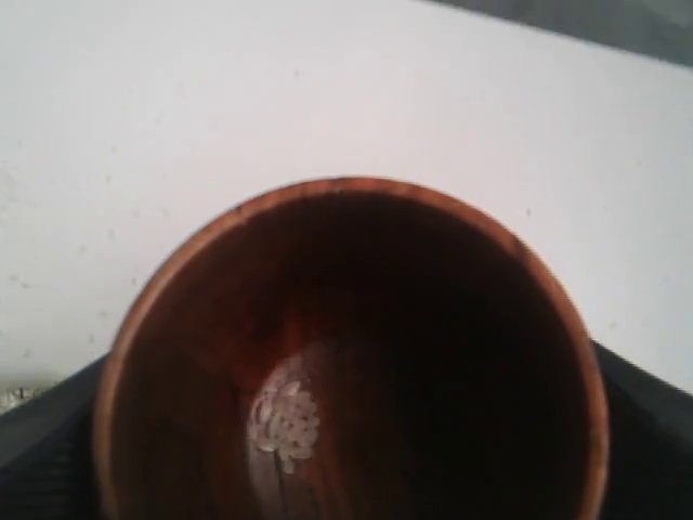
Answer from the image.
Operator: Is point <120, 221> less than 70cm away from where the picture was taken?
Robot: Yes.
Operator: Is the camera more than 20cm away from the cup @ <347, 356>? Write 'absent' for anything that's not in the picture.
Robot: No.
